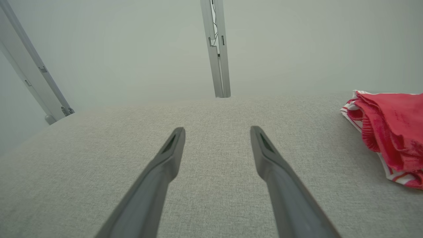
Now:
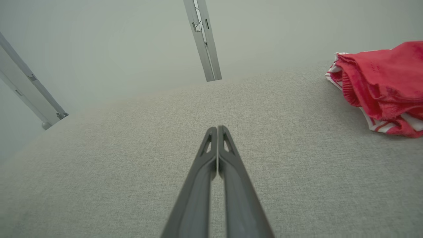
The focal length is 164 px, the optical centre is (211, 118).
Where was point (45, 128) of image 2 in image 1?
[47, 122]
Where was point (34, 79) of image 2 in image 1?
[45, 71]
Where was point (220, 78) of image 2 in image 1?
[229, 93]
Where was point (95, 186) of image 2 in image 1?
[92, 201]
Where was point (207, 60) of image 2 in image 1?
[217, 75]
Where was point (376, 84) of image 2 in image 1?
[401, 136]
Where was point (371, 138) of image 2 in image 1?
[388, 188]
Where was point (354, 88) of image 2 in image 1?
[375, 134]
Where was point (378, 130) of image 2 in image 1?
[396, 180]
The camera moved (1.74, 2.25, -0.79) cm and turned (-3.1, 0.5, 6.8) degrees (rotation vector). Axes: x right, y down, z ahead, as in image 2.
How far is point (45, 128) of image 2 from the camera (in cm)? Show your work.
In image 1: (47, 122)
Lens distortion: too large to triangulate
Depth by eye: about 93.5 cm
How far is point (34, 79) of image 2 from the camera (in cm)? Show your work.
In image 1: (45, 71)
Lens distortion: too large to triangulate
Depth by eye: about 87.8 cm
